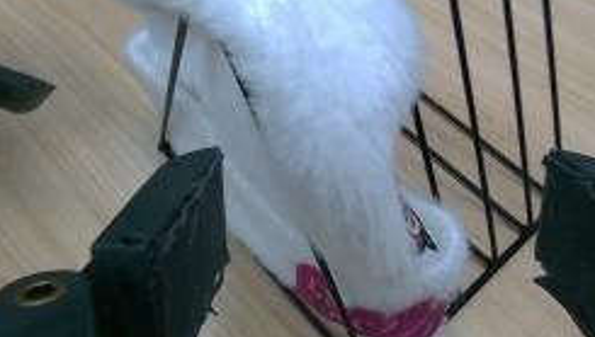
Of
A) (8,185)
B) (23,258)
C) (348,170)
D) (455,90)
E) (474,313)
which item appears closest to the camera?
(348,170)

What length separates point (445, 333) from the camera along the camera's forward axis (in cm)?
26.2

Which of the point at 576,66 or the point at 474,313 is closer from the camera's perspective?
the point at 474,313

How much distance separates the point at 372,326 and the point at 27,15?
0.35 m

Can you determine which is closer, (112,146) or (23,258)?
(23,258)

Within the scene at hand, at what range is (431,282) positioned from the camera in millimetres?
219

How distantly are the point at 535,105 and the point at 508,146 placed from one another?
0.04m

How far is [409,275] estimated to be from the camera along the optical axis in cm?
20.7

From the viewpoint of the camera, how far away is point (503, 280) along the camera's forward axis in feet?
0.93

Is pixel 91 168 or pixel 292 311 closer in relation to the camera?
pixel 292 311

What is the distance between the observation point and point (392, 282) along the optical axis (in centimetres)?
20.6

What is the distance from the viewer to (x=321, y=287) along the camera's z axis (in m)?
0.24

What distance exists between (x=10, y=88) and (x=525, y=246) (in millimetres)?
281

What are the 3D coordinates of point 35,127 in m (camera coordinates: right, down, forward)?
(-0.168, -0.027, 0.351)

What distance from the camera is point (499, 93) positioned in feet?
1.17

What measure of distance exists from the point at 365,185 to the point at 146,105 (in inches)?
8.64

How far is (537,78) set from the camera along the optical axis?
0.36 metres

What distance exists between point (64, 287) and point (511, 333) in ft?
0.83

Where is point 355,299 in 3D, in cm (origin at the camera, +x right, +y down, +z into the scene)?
(2.5, 5.4, 21.9)

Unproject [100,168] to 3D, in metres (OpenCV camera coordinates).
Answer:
(-0.119, 0.000, 0.330)

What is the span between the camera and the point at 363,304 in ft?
0.72

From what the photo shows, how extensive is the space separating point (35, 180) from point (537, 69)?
1.123ft

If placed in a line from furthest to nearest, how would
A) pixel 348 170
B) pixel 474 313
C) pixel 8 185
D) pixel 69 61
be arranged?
pixel 69 61
pixel 8 185
pixel 474 313
pixel 348 170
